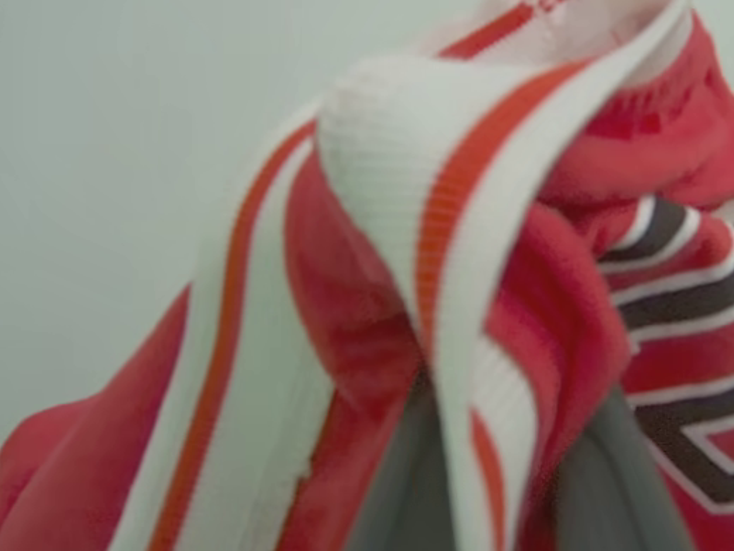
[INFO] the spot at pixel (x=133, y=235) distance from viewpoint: 585 millimetres
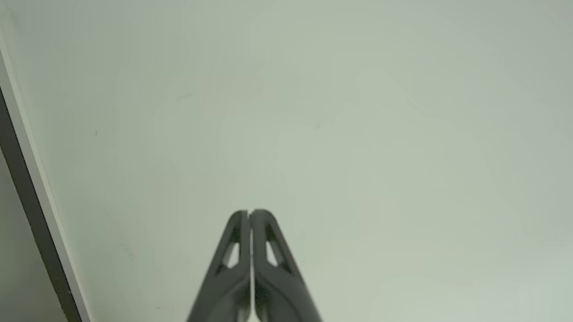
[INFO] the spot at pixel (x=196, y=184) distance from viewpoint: 699 millimetres
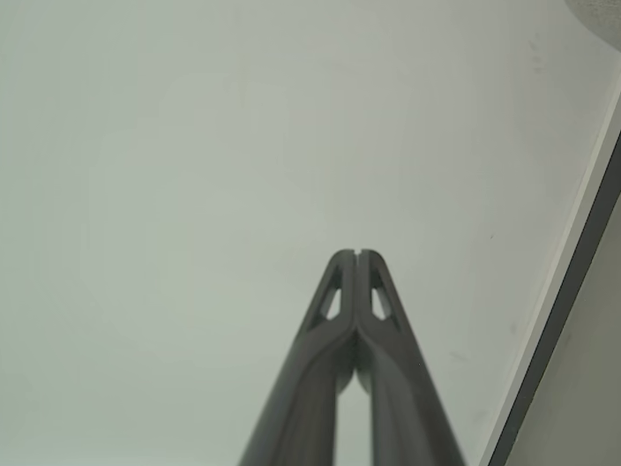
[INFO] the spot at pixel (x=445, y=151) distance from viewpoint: 636 millimetres
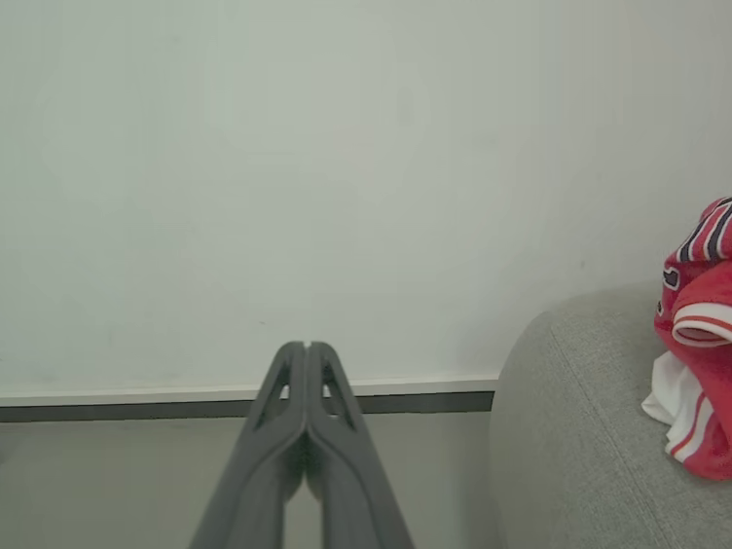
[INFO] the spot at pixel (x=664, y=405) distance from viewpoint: 296 millimetres
